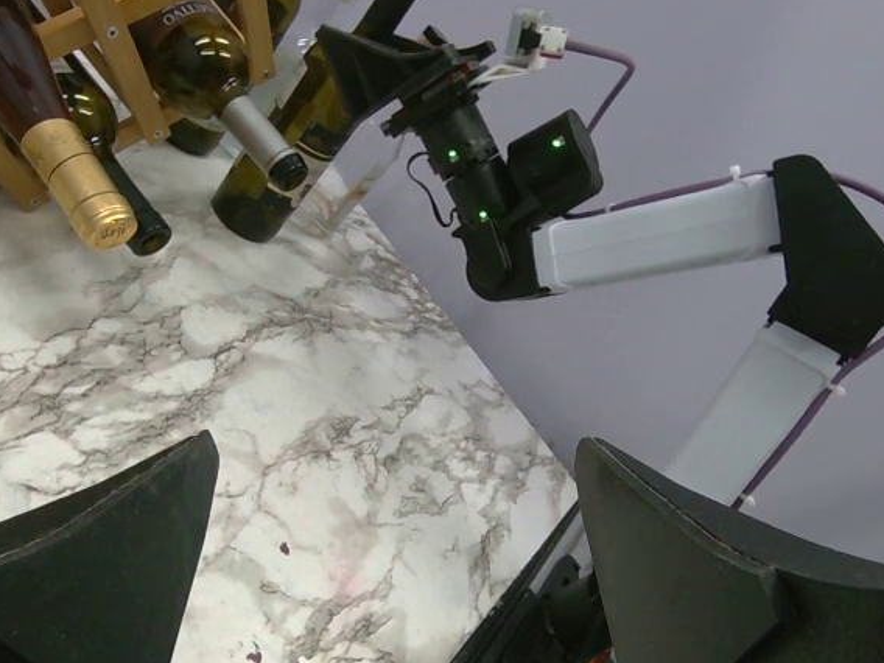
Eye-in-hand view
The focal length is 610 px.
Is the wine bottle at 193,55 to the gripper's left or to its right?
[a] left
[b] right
a
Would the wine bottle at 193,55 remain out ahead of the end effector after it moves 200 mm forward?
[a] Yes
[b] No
a
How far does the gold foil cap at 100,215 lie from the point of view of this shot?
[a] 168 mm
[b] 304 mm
b
